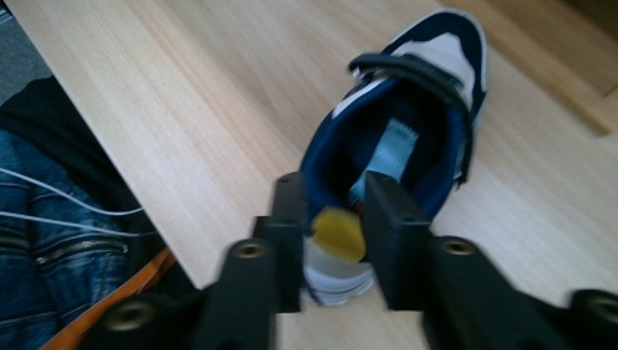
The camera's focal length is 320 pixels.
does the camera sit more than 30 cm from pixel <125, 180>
no
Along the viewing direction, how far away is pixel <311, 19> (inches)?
10.9 in
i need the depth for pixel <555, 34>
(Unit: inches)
10.7 in
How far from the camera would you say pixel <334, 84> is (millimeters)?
259 mm
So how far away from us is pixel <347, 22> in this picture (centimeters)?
27.7 cm
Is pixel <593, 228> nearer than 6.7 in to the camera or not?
no
